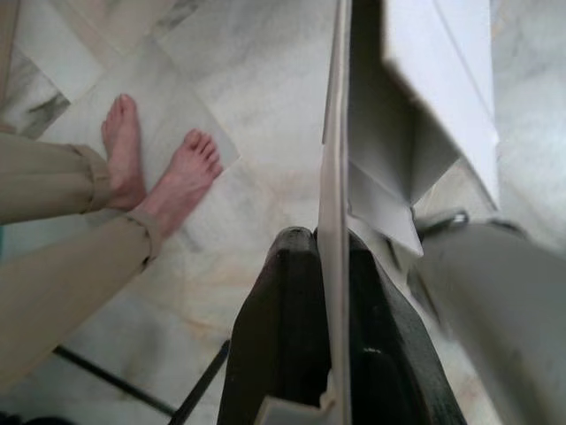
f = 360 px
The image puts the surface at (154, 133) at a depth of 0.725 m.
The distance from the camera to the surface at (180, 312) comes out to 0.781 m.
Measured from the camera, the closer of the surface at (437, 221) and the surface at (210, 306) is the surface at (437, 221).
The 3D distance between the surface at (139, 183) and the surface at (97, 144) comes to 0.148 m.
The distance from the camera to the surface at (139, 183) is 0.710 m.
The camera depth at the surface at (97, 144) is 0.758 m.
The image puts the surface at (167, 53) at a depth of 0.703 m.
